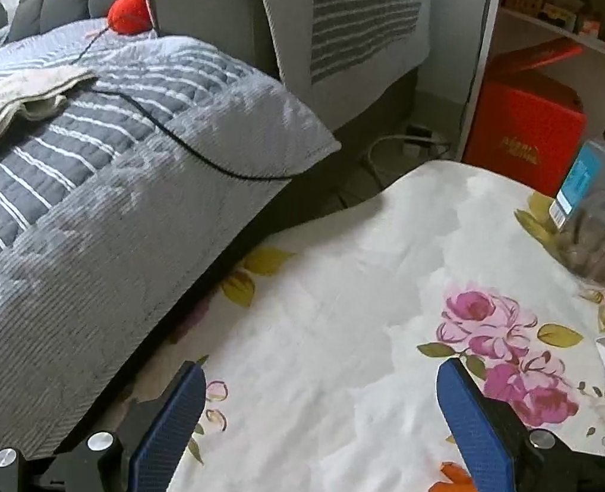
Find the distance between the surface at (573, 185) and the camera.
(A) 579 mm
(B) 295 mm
(B) 295 mm
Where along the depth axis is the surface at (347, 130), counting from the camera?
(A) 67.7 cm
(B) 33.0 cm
(A) 67.7 cm
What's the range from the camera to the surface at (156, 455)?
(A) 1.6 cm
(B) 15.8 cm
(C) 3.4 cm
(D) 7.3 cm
(D) 7.3 cm
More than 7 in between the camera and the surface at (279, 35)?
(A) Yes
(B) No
(A) Yes
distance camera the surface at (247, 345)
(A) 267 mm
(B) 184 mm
(A) 267 mm
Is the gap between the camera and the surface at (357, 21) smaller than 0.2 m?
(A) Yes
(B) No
(B) No
